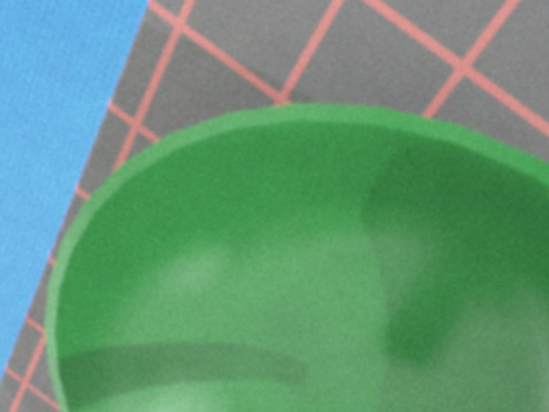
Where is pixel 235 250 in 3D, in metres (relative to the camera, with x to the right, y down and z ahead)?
(-0.011, 0.013, 0.164)

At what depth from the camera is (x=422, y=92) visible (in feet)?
0.454

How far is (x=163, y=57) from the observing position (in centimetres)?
16.2

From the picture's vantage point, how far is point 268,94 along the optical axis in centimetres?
15.4

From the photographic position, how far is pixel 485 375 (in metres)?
0.154

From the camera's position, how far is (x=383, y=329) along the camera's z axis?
0.161 metres

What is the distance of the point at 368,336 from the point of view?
6.47 inches

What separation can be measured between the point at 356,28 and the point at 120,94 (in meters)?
0.071

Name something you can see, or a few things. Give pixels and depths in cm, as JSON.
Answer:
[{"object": "bowl", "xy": [422, 327], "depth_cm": 15.6}]

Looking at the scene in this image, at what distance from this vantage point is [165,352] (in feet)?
0.575

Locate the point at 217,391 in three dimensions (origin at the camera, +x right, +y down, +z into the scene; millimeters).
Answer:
(-18, 59, 184)

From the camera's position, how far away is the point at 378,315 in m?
0.161
